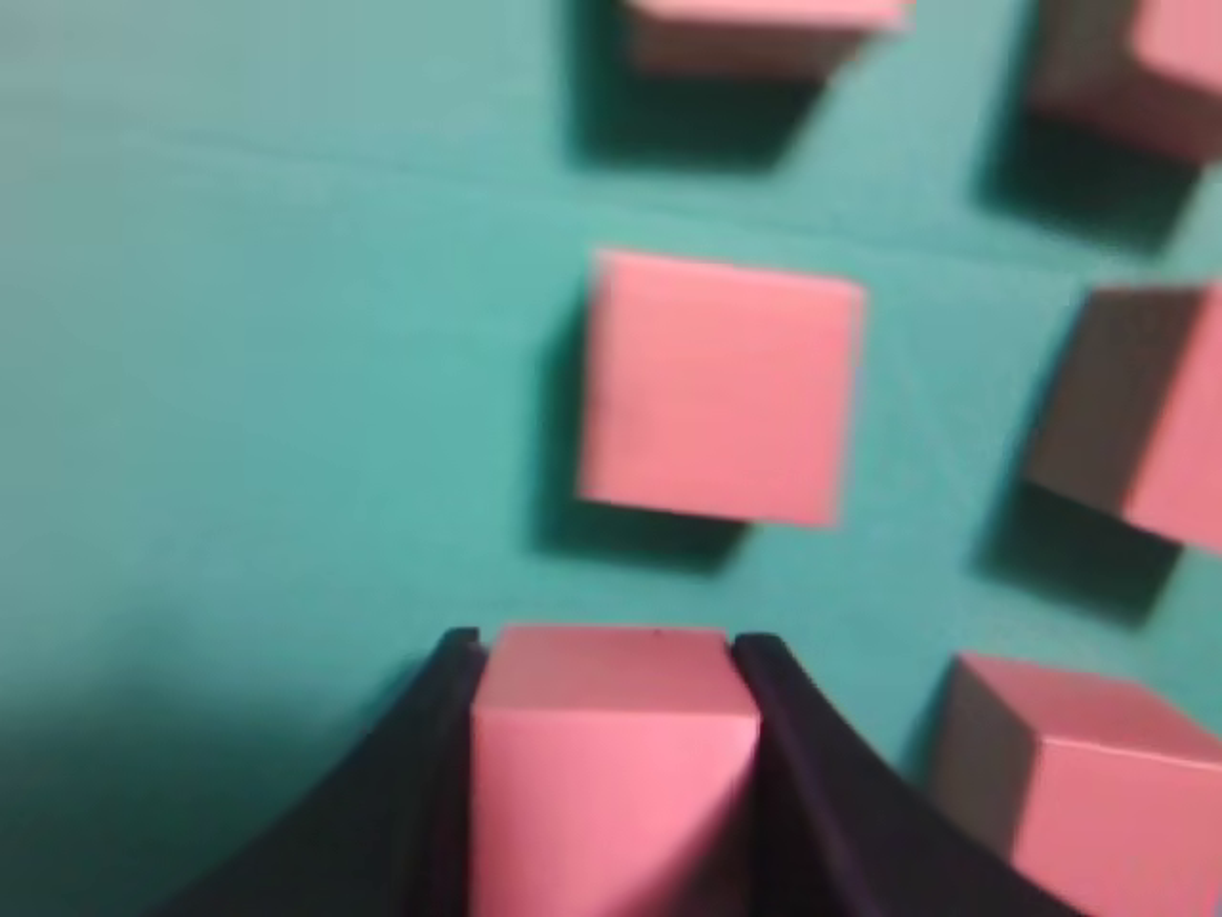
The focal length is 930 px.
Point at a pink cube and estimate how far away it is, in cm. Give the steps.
Pixel: (611, 767)
Opposite edges: (470, 770), (750, 774)
Apparent span = √((750 − 470)² + (774 − 770)²) = 280 px
Actual span ≈ 2.8 cm
Distance from the camera = focal length × actual span ÷ apparent span = 930 × 2.8 ÷ 280 = 9.3 cm
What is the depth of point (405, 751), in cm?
8.7
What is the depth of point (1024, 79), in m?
0.140
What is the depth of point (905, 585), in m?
0.155
